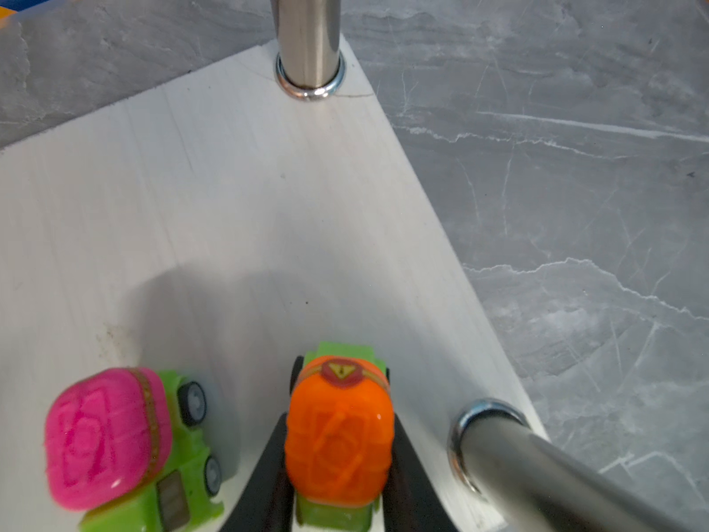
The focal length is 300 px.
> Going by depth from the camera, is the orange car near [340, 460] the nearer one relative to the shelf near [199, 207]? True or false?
true
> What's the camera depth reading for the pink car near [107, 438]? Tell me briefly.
The depth at the pink car near [107, 438] is 7.1 cm.
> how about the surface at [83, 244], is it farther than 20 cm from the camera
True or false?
false
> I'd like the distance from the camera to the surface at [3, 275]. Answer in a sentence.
Relative to the camera, the surface at [3, 275] sits at a depth of 10.6 cm.
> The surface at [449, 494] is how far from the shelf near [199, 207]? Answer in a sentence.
As the crow flies, the shelf near [199, 207] to the surface at [449, 494] is 13.3 cm.
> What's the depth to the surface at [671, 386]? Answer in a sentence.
The distance between the lens and the surface at [671, 386] is 18.5 cm.
